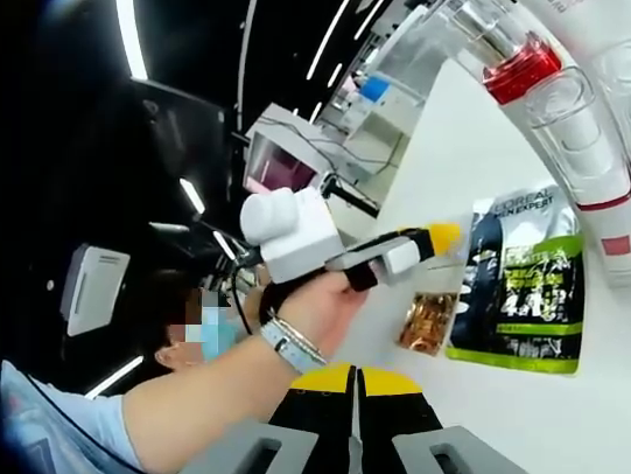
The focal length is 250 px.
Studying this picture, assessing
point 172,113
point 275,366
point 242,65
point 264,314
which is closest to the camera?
point 275,366

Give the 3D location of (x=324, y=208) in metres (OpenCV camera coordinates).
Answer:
(0.007, -0.023, 0.199)

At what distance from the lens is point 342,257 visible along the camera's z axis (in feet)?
0.624

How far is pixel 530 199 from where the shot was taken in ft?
0.491

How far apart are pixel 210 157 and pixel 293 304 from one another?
0.652m

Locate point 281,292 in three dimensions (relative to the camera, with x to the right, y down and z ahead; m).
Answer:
(-0.031, 0.049, 0.216)

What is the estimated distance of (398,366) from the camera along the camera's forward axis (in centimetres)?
21.7

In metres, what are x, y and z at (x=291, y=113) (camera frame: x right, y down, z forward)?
(-0.524, -2.287, 4.186)

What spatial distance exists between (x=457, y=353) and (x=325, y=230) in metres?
0.145

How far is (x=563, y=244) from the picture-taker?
0.336 ft

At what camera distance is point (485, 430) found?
3.62 inches

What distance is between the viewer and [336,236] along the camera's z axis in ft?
0.620

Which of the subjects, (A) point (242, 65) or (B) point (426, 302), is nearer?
(B) point (426, 302)

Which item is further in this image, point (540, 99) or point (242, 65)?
point (242, 65)

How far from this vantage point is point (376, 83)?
7.764 ft

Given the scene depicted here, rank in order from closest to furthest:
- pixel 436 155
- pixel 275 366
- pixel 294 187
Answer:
pixel 275 366 < pixel 436 155 < pixel 294 187

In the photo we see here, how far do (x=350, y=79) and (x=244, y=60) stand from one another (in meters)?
2.368

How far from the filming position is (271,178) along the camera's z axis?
2.550 feet

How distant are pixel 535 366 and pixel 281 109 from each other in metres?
4.813

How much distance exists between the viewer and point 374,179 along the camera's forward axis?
327.3 cm

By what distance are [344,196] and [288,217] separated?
678 mm

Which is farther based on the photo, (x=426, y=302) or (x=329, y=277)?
(x=426, y=302)

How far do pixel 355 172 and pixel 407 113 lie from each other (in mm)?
1289
